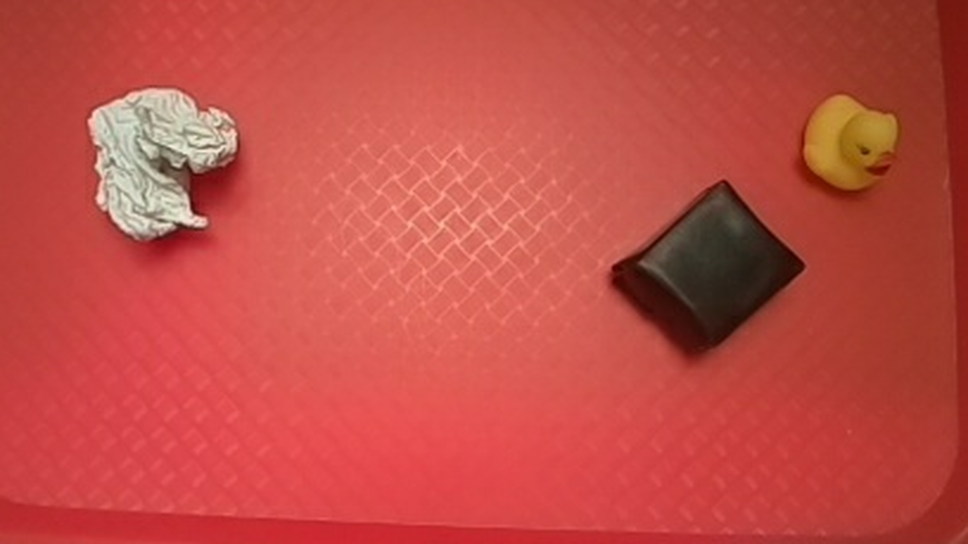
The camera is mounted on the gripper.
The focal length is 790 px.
<question>I'd like to know the width of the black block near column 705, row 264.
A. 2.8 cm B. 5.1 cm C. 9.3 cm D. 1.6 cm</question>
<answer>B</answer>
<question>what's the real distance the yellow rubber duck near column 852, row 141 to the white paper near column 162, row 162
A. 4.1 cm B. 7.4 cm C. 24.9 cm D. 13.6 cm</question>
<answer>C</answer>
<question>distance camera the yellow rubber duck near column 852, row 141
A. 55.4 cm B. 27.6 cm</question>
<answer>B</answer>
